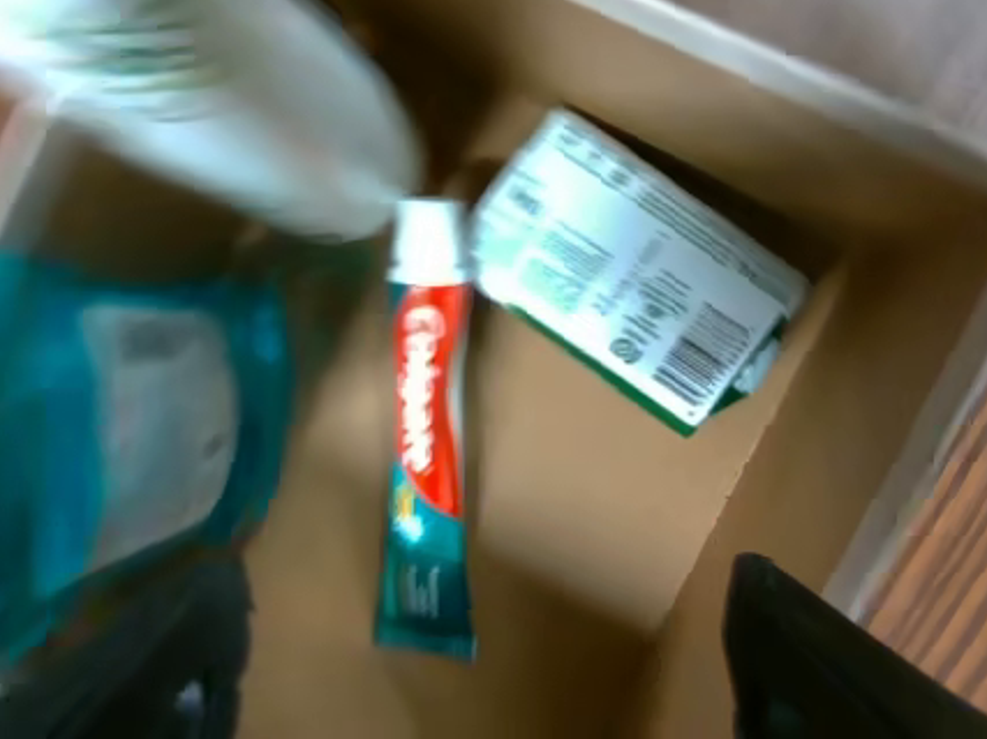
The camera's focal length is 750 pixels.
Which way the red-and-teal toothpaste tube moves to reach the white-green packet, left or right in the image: right.
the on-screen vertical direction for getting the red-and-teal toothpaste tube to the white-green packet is up
